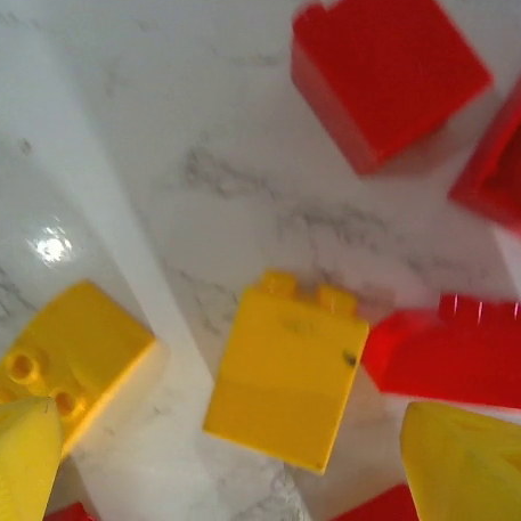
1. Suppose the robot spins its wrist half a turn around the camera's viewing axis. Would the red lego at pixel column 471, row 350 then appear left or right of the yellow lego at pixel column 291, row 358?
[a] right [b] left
b
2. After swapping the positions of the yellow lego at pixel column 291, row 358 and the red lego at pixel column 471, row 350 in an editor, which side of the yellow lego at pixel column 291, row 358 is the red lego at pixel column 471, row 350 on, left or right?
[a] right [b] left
b
